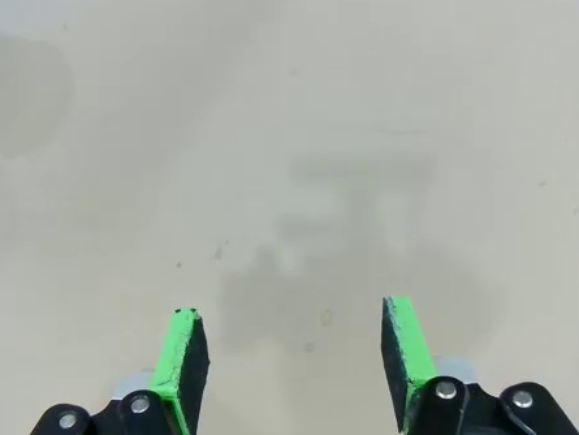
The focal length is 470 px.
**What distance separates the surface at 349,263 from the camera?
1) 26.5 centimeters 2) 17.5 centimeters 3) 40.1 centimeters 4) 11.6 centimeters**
1

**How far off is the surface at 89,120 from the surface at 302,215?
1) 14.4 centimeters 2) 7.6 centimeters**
1

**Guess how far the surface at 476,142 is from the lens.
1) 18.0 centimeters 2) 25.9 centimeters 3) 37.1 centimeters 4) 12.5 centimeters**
2

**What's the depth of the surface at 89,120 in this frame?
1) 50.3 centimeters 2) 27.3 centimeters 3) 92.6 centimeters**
2

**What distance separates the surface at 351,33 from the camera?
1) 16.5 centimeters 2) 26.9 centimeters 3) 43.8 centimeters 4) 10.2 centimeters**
2

